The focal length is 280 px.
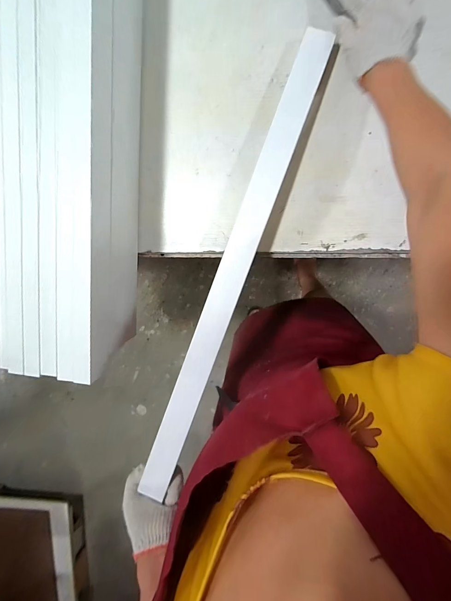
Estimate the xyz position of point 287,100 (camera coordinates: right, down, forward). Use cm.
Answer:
(9.5, -30.7, 38.5)

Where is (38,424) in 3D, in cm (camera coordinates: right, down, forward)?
(-108.0, 69.0, 179.7)

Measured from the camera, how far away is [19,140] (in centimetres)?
36.1

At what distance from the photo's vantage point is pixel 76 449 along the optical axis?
1.766 m

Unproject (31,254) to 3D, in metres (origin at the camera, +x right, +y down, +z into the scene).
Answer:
(-0.269, -0.070, 0.396)

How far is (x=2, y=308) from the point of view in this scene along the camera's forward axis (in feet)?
1.377

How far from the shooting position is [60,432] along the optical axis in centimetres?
177.5

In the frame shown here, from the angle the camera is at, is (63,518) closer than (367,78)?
No

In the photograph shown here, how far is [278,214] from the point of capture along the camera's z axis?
45.5 cm

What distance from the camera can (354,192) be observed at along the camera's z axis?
16.78 inches

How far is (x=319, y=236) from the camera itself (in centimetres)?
44.9

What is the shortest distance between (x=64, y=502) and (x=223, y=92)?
2095 millimetres

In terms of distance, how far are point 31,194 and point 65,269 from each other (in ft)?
0.365

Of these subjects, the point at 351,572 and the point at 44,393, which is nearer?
the point at 351,572

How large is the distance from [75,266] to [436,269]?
1.356 ft

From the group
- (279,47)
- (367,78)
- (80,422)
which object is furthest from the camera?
(80,422)

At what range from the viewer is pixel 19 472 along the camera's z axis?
1835 millimetres

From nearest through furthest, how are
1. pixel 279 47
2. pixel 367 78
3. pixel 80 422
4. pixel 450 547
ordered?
pixel 450 547, pixel 367 78, pixel 279 47, pixel 80 422

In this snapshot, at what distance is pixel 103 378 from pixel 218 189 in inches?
52.66

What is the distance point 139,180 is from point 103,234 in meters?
0.148

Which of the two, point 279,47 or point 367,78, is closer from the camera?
point 367,78

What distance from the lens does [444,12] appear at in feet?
1.176

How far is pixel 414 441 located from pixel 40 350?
1.483 ft
